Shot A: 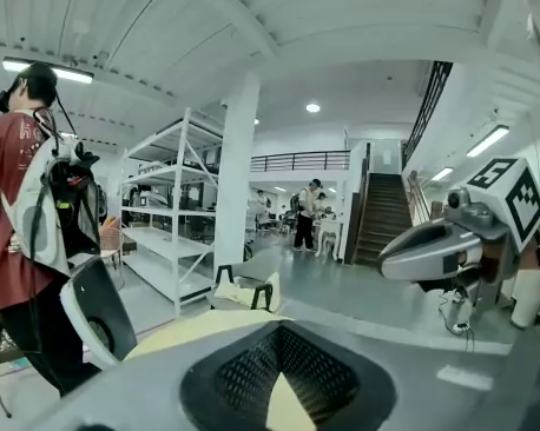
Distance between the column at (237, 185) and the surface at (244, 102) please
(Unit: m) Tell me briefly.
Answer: Around 0.9 m, point to point.
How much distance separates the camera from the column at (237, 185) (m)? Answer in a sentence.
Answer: I'd say 1.8 m.
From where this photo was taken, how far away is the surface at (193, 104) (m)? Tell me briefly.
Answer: About 2.4 m.
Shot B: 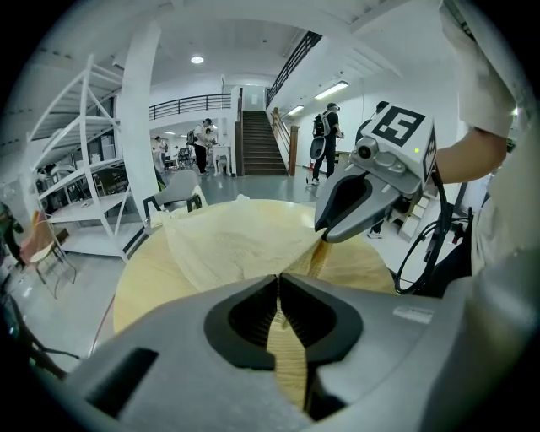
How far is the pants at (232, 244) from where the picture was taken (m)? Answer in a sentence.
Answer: That's 0.3 m.
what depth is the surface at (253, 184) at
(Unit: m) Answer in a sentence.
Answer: I'd estimate 2.5 m.
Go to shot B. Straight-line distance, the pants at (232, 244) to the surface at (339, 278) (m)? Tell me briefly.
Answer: 0.2 m or so.
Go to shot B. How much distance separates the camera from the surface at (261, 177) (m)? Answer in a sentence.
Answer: It's about 3.0 m away.
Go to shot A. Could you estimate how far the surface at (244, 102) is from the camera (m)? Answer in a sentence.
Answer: The surface at (244, 102) sits about 1.7 m away.
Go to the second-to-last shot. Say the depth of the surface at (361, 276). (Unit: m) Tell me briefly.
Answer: Approximately 2.4 m.
